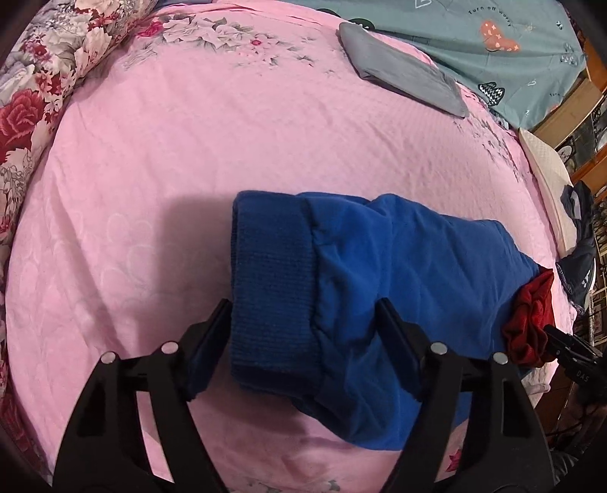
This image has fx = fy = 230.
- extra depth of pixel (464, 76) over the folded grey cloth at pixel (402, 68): 14.3 cm
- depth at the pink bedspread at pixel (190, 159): 14.6 cm
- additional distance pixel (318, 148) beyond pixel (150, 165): 5.2 cm
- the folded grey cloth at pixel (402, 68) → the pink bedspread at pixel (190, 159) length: 37.7 cm
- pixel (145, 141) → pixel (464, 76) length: 79.4 cm
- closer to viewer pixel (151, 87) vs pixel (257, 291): Pixel (257, 291)
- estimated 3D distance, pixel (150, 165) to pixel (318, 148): 13.5 cm
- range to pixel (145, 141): 14.0 cm
